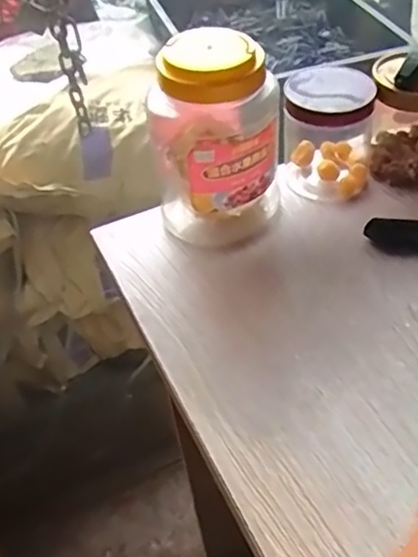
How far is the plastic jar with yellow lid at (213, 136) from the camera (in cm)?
55.0
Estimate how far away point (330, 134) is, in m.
0.569
